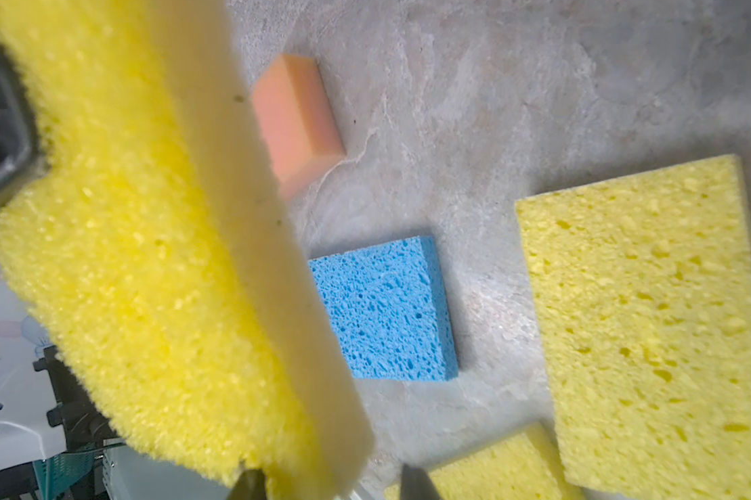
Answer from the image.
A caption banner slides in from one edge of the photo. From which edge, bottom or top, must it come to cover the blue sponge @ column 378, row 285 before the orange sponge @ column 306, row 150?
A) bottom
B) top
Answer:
A
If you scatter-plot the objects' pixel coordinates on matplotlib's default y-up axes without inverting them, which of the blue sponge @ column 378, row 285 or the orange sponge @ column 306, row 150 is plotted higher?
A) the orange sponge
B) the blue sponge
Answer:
B
